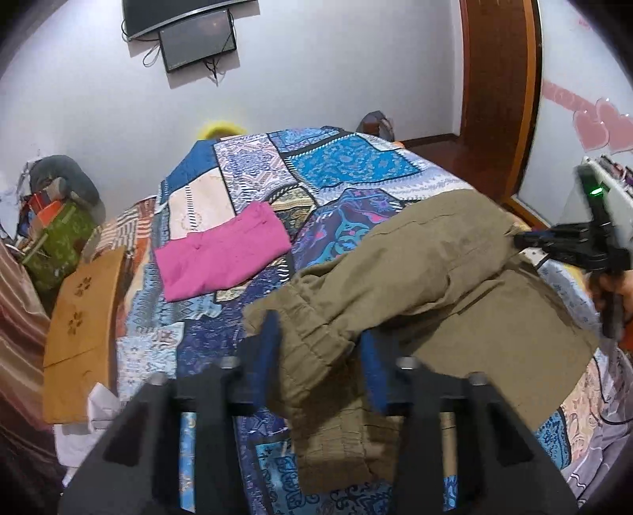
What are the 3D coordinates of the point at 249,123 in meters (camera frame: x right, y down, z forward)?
(-0.423, -0.808, 1.293)

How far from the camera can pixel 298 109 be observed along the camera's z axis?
53.34 inches

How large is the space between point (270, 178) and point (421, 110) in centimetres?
184.1

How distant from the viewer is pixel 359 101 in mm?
1466

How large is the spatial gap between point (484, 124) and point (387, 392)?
2.41m

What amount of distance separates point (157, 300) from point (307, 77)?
1489 mm

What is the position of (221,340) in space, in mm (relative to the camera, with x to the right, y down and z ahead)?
(-129, 114, 294)

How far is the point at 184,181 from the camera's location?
593mm

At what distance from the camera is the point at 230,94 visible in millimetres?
1121

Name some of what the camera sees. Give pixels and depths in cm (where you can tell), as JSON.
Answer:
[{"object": "folded pink garment", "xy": [222, 253], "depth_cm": 43.6}, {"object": "patchwork bedspread", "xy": [336, 166], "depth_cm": 52.4}, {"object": "khaki pants", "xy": [454, 277]}]

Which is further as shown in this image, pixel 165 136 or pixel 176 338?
pixel 165 136

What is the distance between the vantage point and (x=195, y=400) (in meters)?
0.06

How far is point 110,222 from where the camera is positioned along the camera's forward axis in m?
0.74

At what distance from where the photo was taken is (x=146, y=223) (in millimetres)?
731

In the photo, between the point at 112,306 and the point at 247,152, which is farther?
the point at 247,152

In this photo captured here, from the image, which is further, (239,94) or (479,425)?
(239,94)

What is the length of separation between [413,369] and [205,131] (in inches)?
60.69

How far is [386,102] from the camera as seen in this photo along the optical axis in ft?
5.03
